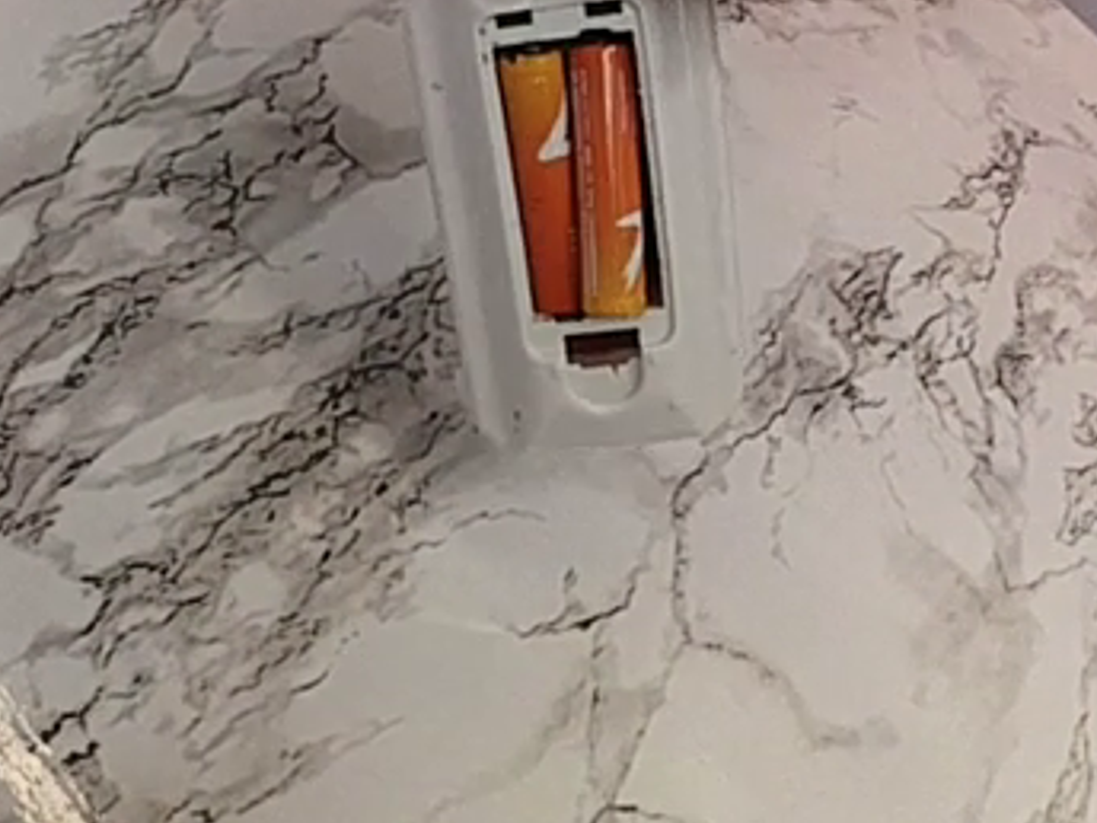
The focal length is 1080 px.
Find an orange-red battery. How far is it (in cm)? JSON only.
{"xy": [527, 78], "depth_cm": 16.0}
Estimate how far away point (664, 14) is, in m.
0.152
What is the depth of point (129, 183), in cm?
24.4
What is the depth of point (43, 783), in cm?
17.1
